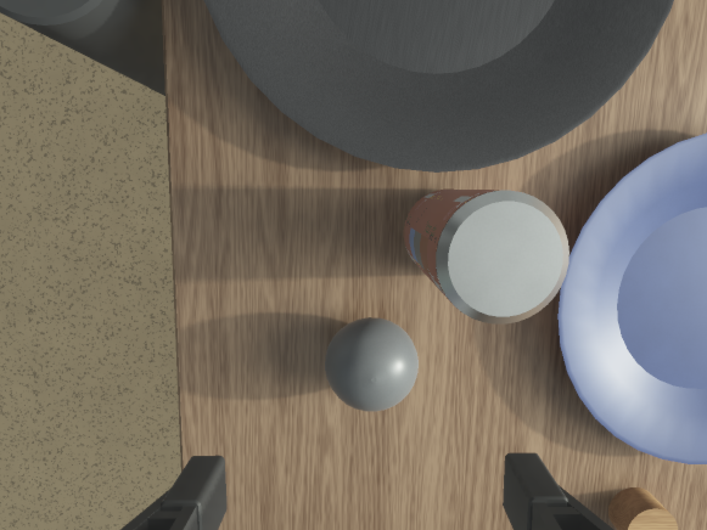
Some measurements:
Please estimate the fingertips' distance from the cylinder seen at (643, 520). -> Around 286 millimeters to the cylinder seen at (643, 520).
Please estimate the fingertips' distance from the can seen at (489, 251). -> Around 101 millimeters to the can seen at (489, 251).
Please estimate the fingertips' distance from the plate seen at (675, 303). -> Around 285 millimeters to the plate seen at (675, 303).
Please estimate the fingertips' distance from the point at (607, 23). -> Around 291 millimeters to the point at (607, 23).
Please estimate the fingertips' distance from the ball. -> Around 147 millimeters to the ball.
Please estimate the fingertips' distance from the point at (424, 421). -> Around 217 millimeters to the point at (424, 421).
